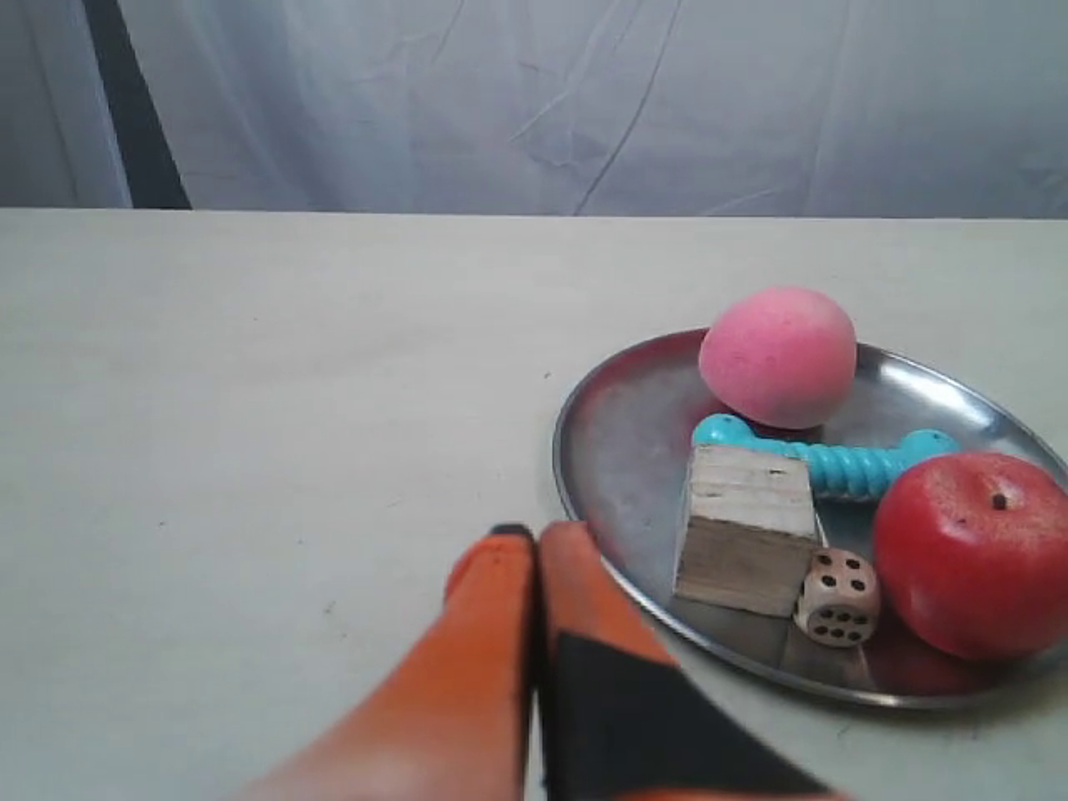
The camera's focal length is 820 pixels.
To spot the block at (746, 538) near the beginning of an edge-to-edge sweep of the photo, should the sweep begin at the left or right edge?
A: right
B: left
A: right
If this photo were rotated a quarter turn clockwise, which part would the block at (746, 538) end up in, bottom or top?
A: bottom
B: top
A: bottom
